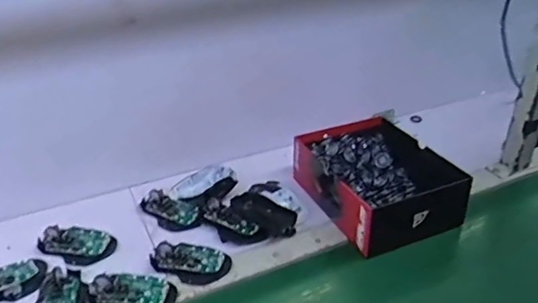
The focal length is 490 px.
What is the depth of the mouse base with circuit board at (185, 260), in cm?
71.1
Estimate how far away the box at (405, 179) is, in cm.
81.8
